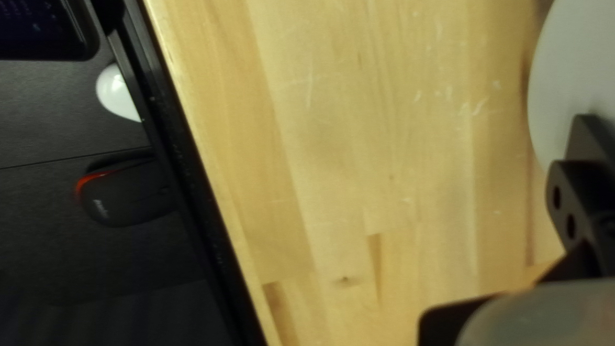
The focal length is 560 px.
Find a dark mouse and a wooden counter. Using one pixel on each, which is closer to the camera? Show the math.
Dark mouse: at (125, 194), depth ~ 51.5 cm
Wooden counter: at (389, 99), depth ~ 29.9 cm
Compare the depths: 29.9 < 51.5
Closer to the camera: wooden counter
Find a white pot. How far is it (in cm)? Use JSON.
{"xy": [609, 36], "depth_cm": 14.9}
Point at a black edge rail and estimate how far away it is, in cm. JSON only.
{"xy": [201, 236], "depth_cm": 32.0}
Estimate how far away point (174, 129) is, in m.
0.284
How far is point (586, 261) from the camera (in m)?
0.110
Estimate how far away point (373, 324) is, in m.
0.386
